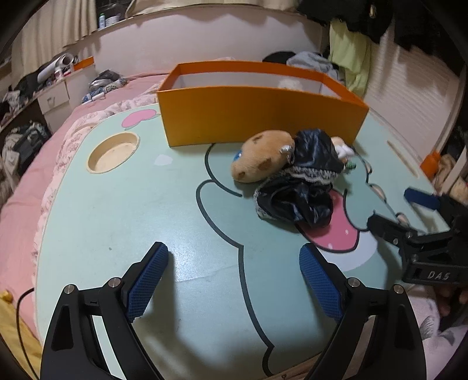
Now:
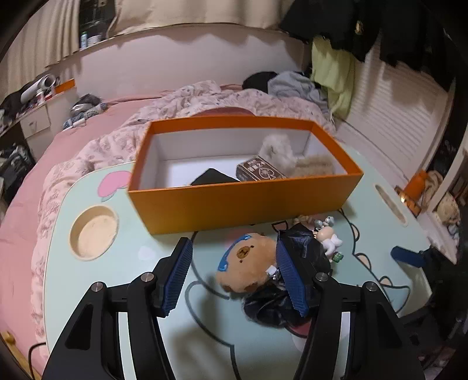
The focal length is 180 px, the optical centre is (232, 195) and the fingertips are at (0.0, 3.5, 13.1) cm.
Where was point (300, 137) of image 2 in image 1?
[313, 87]
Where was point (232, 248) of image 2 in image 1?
[247, 140]
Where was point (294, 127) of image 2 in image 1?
[307, 77]
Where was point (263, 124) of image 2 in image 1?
[278, 72]
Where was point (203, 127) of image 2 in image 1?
[223, 70]
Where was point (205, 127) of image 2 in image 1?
[225, 70]
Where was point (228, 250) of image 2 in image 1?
[243, 144]
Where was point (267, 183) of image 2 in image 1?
[276, 90]
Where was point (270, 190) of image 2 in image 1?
[280, 101]
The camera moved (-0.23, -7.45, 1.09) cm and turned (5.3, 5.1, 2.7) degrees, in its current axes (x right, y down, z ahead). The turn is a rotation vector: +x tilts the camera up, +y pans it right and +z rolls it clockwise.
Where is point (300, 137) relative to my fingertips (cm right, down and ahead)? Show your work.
Match in image 1: (313, 87)
Lens distortion: too large to triangulate
Depth ≈ 26.2 cm
Right of the camera ≈ 10.9 cm
Down from the camera ≈ -9.3 cm
Offset = (right, down, depth) − fingertips = (10.9, -9.3, 26.2) − (0.0, 3.5, 13.1) = (10.9, -12.8, 13.1) cm
Between the fingers? no
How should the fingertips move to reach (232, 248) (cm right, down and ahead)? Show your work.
Match in image 1: (247, 140)
Lens distortion: small
Without the rotation = (247, 140) rotated by (-5.3, -5.1, -2.7) degrees = (229, 158)
Disparity in y = 158 − 248 = -90 px
Pixels from centre = 158 − 195 = -37 px
Depth = (focal length × move down − pixels from centre × move ahead) ÷ disparity = (180 × (-7.45) − (-37) × 1.09) ÷ (-90) = (-1341 − (-40.33)) ÷ (-90) = -1300.67 ÷ (-90) = 14.5 cm
Right of the camera = (x − centre x) × depth ÷ focal length = (232 − 232) × 14.5 ÷ 180 = 0.0 cm
Down from the camera = (y − centre y) × depth ÷ focal length = (248 − 195) × 14.5 ÷ 180 = 4.3 cm
Offset = (right, down, depth) − fingertips = (0.0, 4.3, 14.5) − (0.0, 3.5, 13.1) = (0.0, 0.8, 1.4) cm
Between the fingers? maybe
